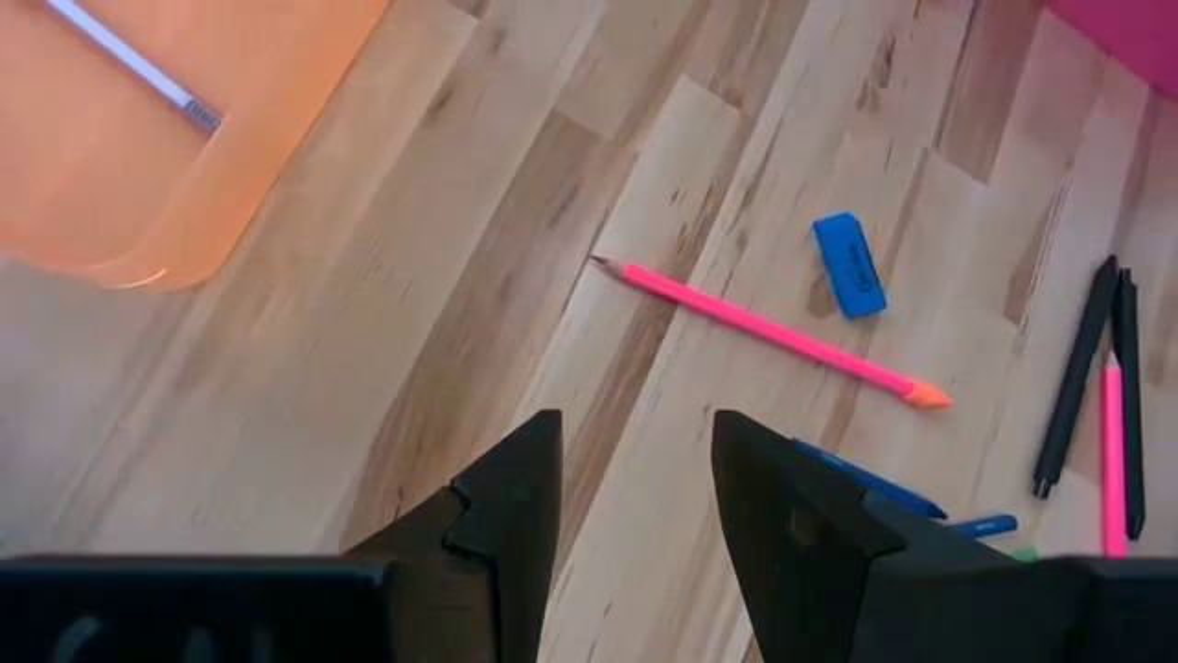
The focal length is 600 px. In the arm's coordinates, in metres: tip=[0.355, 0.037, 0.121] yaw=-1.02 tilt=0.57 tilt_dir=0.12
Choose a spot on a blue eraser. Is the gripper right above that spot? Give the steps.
Blue eraser: pixel (840, 236)
Spot straight below the gripper: (532, 439)
Gap right in the image ≈ 0.147 m
Gap up in the image ≈ 0.095 m
Image right, in the arm's axes = (cos(yaw), sin(yaw)) = (cos(-1.02), sin(-1.02)) = (0.523, -0.852)
Image up, in the arm's axes = (-sin(yaw), cos(yaw)) = (0.852, 0.523)
Move = gap right × image right + gap up × image up = 0.147 × (0.523, -0.852) + 0.095 × (0.852, 0.523) = (0.158, -0.076) m
New position = tip + move = (0.355, 0.037) + (0.158, -0.076) = (0.513, -0.039) m
Distance to move = √(0.158² + (-0.076)²) = 0.175 m
Lined up (within 0.02 m)? 0.175 ≥ 0.02, so no
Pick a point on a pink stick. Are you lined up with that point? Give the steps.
Pink stick: pixel (1110, 380)
Spot straight below the gripper: (532, 439)
Gap right in the image ≈ 0.317 m
Gap up in the image ≈ 0.028 m
Image right, in the arm's axes = (cos(yaw), sin(yaw)) = (cos(-1.02), sin(-1.02)) = (0.523, -0.852)
Image up, in the arm's axes = (-sin(yaw), cos(yaw)) = (0.852, 0.523)
Move = gap right × image right + gap up × image up = 0.317 × (0.523, -0.852) + 0.028 × (0.852, 0.523) = (0.190, -0.255) m
New position = tip + move = (0.355, 0.037) + (0.190, -0.255) = (0.545, -0.218) m
Distance to move = √(0.190² + (-0.255)²) = 0.318 m
Lined up (within 0.02 m)? 0.318 ≥ 0.02, so no
